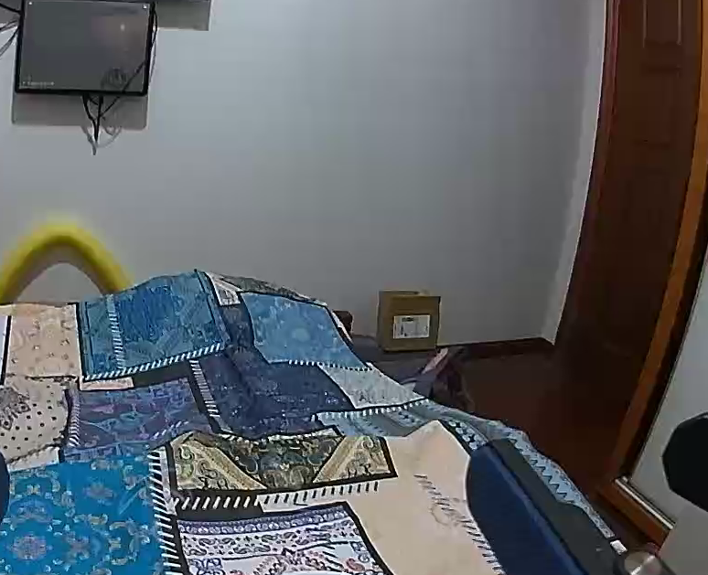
Prompt: Would you say the patchwork cloth at (92,548) lies more than 30 inches from where the camera is?
Response: no

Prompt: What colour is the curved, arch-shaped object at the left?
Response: It is yellow.

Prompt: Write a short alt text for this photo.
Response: A bedroom with a patterned bedspread, a dark screen mounted on a pale wall and a wooden door to the right.

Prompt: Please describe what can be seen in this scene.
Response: A bed covered with a patchwork-style spread in blues, creams and other colours fills the lower part of the view. Behind it is a plain pale wall with a dark screen and hanging cables at the upper left, and a cardboard box stands near the wall. Brown woodwork is on the right, and dark parts of what looks like a gripper show at the bottom right.

